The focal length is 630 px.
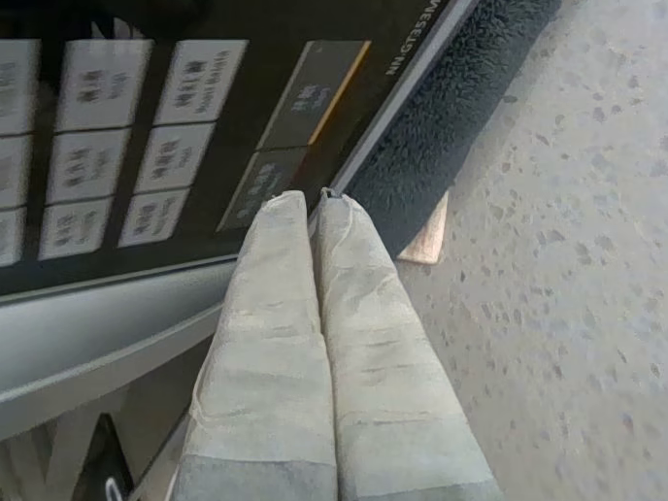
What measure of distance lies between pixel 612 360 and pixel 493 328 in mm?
34

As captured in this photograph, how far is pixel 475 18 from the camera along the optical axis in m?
0.153

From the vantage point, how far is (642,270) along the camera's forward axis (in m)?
0.150

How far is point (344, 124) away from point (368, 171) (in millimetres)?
23

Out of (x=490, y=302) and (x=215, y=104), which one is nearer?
(x=215, y=104)

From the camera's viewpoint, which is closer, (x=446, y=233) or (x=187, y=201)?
(x=187, y=201)

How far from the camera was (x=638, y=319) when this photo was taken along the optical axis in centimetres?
15.3

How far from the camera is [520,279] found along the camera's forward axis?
176 millimetres

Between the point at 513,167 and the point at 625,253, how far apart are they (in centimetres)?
3.5

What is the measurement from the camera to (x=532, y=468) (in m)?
0.184

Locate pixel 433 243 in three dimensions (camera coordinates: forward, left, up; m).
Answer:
(0.198, -0.030, 0.002)

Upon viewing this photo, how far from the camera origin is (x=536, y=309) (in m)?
0.174

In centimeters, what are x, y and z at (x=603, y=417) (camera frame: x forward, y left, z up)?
(16.5, -6.6, -4.1)

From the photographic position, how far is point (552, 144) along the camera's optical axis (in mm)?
162

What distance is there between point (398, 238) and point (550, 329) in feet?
0.171

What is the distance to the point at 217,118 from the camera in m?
0.131

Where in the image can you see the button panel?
(11, 141)
